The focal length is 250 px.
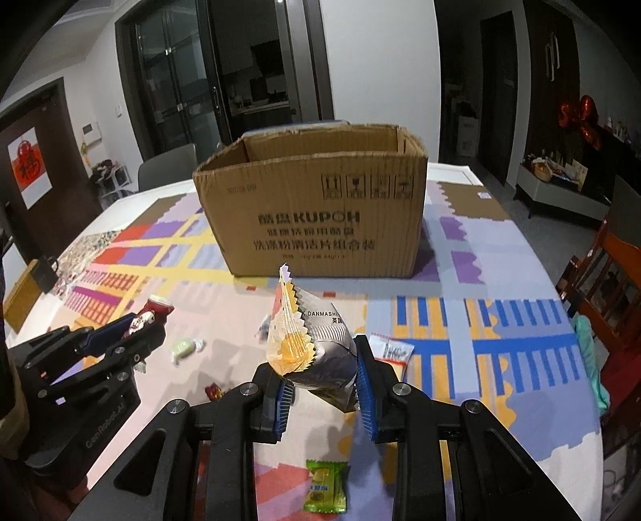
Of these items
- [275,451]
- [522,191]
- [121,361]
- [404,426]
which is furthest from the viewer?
[522,191]

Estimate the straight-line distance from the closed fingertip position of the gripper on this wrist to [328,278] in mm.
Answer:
171

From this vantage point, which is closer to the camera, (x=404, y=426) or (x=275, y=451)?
(x=404, y=426)

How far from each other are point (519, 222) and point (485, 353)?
2071 millimetres

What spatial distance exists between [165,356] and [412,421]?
27.9 cm

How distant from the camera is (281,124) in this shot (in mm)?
2876

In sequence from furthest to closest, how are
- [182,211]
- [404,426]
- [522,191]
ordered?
[522,191]
[182,211]
[404,426]

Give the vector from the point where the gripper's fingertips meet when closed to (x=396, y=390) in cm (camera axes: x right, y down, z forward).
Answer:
(2.2, 0.1, -5.7)

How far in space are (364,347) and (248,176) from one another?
0.598ft

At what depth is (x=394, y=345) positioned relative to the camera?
0.213m

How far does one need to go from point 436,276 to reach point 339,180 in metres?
0.168

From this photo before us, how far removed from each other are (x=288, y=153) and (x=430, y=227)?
23.9cm

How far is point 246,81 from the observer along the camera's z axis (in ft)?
8.875

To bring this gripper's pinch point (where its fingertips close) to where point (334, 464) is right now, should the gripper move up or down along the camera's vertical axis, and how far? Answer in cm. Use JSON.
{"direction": "down", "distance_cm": 10.2}

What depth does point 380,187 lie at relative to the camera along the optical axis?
0.202m

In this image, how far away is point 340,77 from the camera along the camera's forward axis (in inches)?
38.44

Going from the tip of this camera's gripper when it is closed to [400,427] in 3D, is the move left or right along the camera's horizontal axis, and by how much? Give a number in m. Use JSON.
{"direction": "right", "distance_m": 0.022}

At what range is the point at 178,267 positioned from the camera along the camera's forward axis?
35.3cm

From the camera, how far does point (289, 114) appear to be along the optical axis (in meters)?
2.764

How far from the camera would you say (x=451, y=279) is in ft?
0.895

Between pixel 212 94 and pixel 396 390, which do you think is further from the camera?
pixel 212 94

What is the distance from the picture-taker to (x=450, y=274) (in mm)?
280

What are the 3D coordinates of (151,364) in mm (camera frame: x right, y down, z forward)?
(-204, 104, 226)

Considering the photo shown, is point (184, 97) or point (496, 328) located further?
point (184, 97)

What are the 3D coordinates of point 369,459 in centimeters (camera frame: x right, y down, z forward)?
(3.5, 14.1, 15.1)

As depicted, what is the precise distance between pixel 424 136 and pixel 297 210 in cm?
127.8

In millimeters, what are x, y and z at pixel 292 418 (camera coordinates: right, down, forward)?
(-27, 120, 182)
